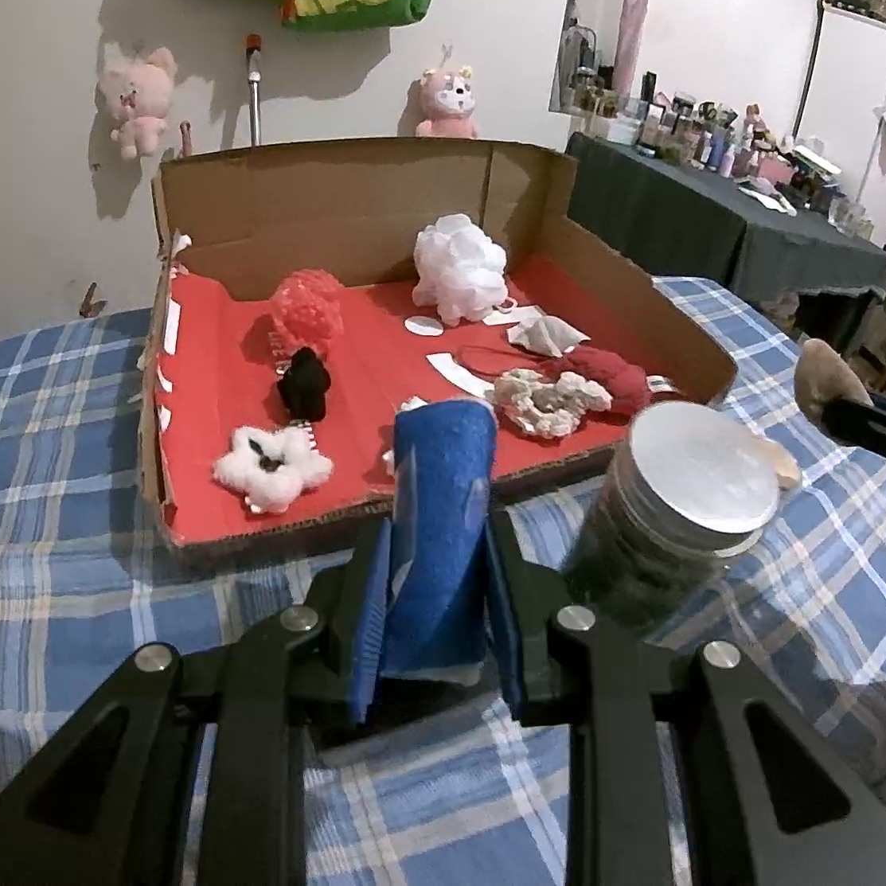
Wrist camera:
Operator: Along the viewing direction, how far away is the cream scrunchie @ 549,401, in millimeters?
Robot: 319mm
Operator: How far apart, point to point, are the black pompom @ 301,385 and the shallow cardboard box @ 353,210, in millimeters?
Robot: 182mm
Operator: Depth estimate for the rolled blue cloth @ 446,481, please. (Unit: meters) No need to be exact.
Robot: 0.12m
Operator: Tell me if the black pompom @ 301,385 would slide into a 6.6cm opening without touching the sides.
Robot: yes
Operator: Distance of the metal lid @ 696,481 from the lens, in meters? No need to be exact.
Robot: 0.13m
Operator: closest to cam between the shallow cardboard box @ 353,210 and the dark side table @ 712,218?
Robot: the shallow cardboard box
